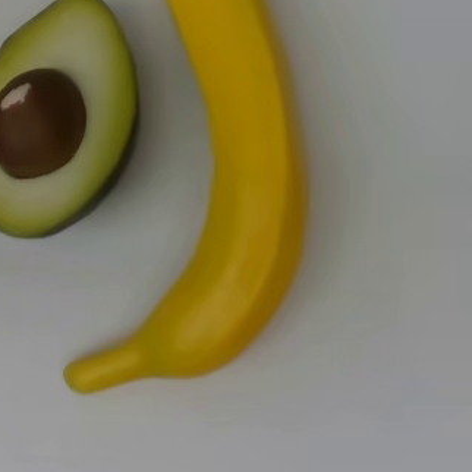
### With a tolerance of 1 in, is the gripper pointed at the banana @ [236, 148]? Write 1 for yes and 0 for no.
0

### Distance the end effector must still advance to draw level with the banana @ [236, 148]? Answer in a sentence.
In the gripper's forward direction, the gap from the tips to the banana @ [236, 148] measures 18.0 cm.

